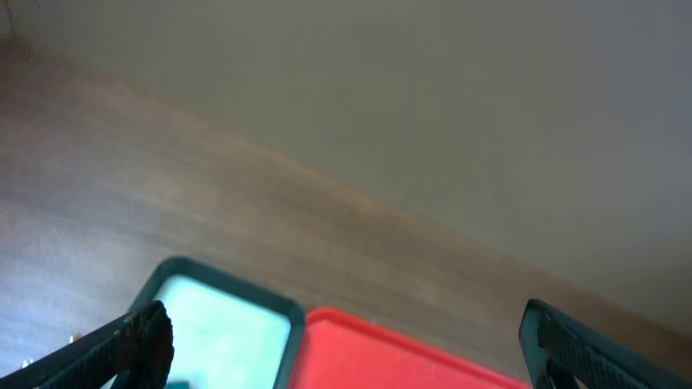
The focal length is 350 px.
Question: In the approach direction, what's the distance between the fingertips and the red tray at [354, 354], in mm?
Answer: 257 millimetres

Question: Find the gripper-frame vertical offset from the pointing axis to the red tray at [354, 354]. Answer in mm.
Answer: down by 327 millimetres

